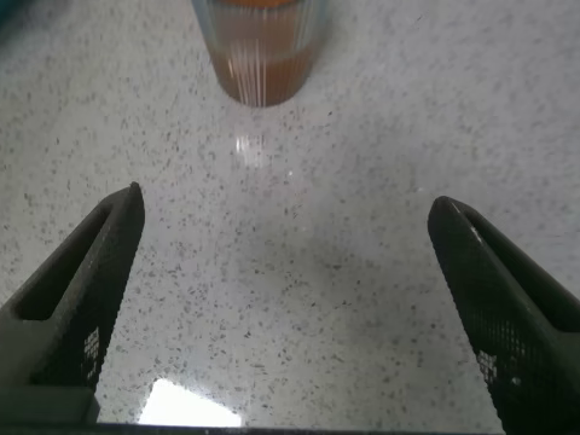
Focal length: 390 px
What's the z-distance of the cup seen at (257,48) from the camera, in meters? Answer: Approx. 0.223 m
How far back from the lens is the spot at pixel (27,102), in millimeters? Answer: Approx. 285 mm
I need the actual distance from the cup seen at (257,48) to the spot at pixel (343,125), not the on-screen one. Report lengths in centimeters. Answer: Approx. 9.7 cm
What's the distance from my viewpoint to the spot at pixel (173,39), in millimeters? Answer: Approx. 305 mm
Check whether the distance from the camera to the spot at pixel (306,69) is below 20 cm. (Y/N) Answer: N
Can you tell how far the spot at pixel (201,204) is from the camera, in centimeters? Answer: Approx. 27.4 cm
